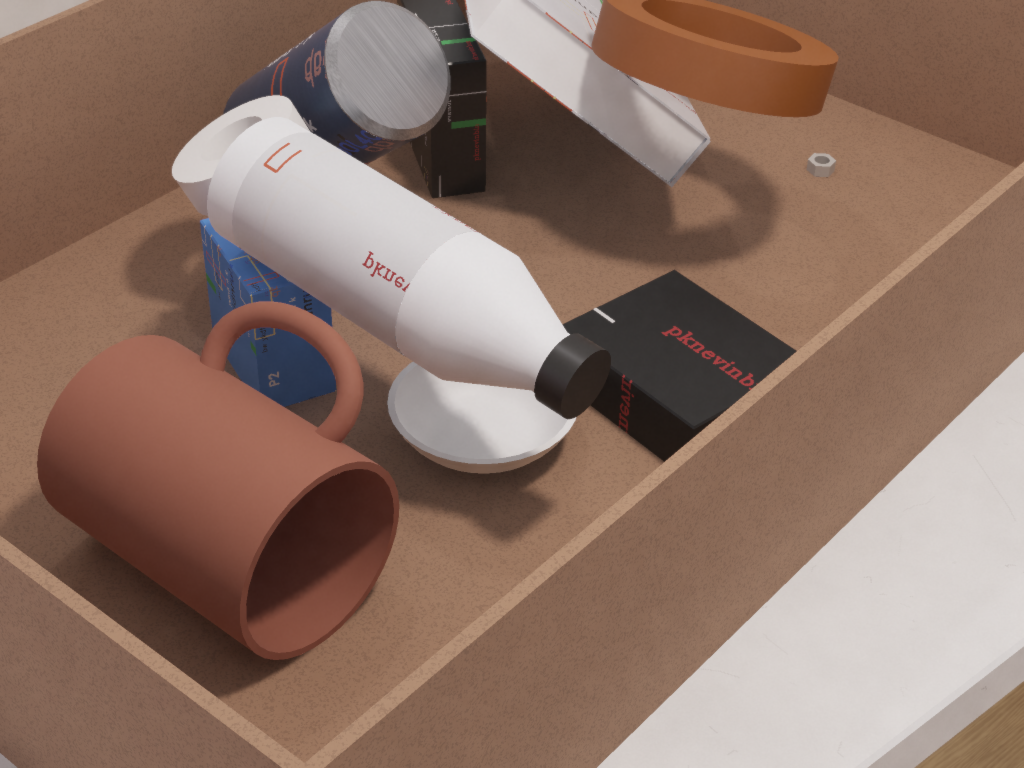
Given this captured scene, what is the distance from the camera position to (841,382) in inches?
25.43

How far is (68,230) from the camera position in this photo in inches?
33.76

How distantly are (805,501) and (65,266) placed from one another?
388mm

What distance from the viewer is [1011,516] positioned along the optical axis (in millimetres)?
725

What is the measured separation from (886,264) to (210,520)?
15.59 inches

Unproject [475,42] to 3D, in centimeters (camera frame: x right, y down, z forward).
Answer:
(-1.8, -17.0, 87.0)

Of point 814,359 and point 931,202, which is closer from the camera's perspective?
point 814,359

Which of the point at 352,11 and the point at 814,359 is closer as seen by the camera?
the point at 814,359

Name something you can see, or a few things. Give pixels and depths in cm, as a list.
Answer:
- nut [821,165]: 91.8 cm
- book [589,80]: 81.2 cm

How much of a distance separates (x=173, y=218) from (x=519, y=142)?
192 millimetres

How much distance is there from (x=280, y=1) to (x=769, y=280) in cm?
29.2

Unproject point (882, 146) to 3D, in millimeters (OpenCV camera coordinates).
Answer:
(201, -129, 947)

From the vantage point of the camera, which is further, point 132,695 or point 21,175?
point 21,175

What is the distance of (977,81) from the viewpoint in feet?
3.026

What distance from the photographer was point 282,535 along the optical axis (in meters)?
0.692

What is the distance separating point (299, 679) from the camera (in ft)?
2.119

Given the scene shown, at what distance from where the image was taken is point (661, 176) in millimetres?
834

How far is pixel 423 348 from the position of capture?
664 mm
